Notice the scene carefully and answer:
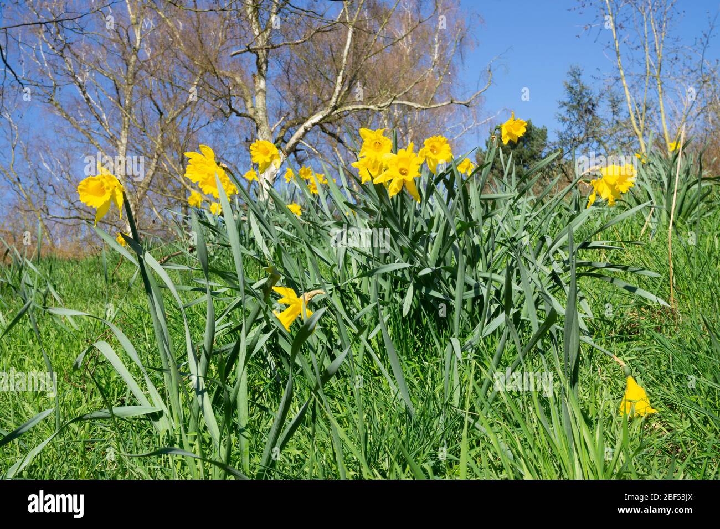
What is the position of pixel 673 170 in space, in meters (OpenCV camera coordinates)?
(2.08, -0.62, 3.42)

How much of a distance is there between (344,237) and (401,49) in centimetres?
1278

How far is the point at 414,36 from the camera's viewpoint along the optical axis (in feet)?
46.8

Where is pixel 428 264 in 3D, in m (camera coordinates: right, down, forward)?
(0.21, 0.00, 1.60)

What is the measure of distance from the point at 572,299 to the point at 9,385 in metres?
1.77

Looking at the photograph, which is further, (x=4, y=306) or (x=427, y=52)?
(x=427, y=52)

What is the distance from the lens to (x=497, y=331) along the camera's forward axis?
1631mm

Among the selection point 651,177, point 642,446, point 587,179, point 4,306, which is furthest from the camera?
point 651,177

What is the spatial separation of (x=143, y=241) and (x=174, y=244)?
936 millimetres

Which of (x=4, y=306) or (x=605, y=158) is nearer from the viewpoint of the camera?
(x=605, y=158)

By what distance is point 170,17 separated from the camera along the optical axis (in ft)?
28.2

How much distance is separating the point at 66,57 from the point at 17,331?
393 inches

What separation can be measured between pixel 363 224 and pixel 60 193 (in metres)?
9.47

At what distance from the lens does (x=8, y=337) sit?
227 centimetres

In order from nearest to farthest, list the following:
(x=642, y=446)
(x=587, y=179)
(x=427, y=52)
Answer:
(x=642, y=446), (x=587, y=179), (x=427, y=52)

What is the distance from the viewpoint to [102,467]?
1.25 m

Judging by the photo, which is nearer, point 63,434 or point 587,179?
point 63,434

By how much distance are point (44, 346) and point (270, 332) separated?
1343 mm

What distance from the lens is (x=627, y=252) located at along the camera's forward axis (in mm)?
2531

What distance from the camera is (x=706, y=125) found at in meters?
9.09

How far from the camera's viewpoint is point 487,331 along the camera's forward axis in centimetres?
148

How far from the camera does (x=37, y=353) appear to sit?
2.07 meters

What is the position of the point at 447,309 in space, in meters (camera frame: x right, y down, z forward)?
(0.28, 0.15, 1.66)
